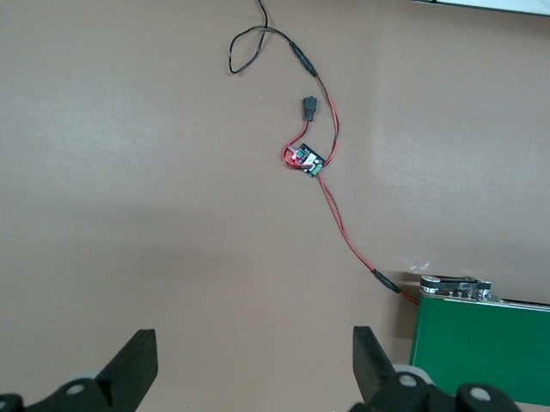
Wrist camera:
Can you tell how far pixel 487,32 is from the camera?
about 530 mm

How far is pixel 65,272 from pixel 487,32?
about 811 mm

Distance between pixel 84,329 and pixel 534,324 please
about 737 mm

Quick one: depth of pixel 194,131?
about 552 mm

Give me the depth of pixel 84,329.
about 584 mm

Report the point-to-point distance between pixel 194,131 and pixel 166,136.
about 48 mm

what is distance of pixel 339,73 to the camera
about 540 mm

